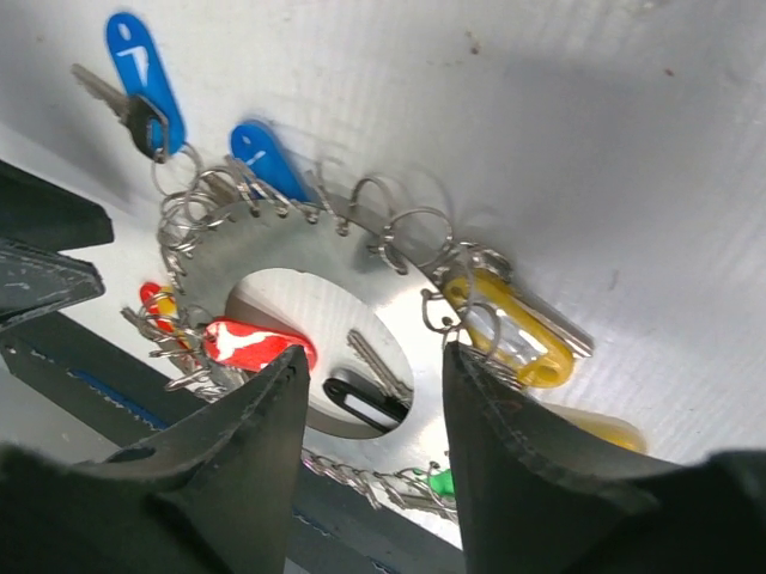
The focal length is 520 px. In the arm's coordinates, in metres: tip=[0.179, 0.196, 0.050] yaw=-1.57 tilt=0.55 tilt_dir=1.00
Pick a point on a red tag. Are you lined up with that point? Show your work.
Red tag: pixel (245, 346)
Going straight down, the gripper lands at: (412, 306)
Gap right in the image ≈ -0.072 m
Gap up in the image ≈ -0.040 m
Image right, in the arm's axes = (cos(yaw), sin(yaw)) = (cos(-1.57), sin(-1.57)) = (0.001, -1.000)
Image up, in the arm's axes = (-sin(yaw), cos(yaw)) = (1.000, 0.001)
Move = gap right × image right + gap up × image up = -0.072 × (0.001, -1.000) + (-0.040) × (1.000, 0.001) = (-0.040, 0.072) m
New position = tip + move = (0.179, 0.196) + (-0.040, 0.072) = (0.139, 0.268) m
Distance to move = √((-0.040)² + 0.072²) = 0.082 m
Lined up (within 0.02 m)? 0.082 ≥ 0.02, so no
